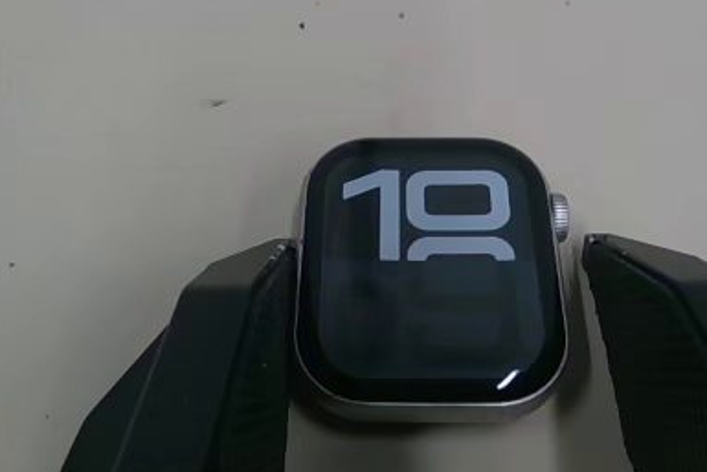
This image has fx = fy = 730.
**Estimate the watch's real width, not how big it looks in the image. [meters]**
0.033

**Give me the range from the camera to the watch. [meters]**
0.092

